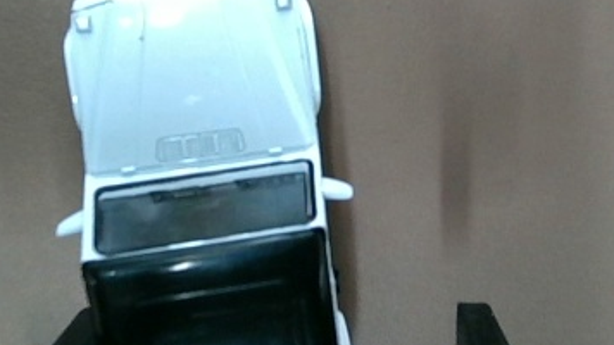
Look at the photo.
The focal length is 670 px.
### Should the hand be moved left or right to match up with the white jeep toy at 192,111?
The white jeep toy at 192,111? left.

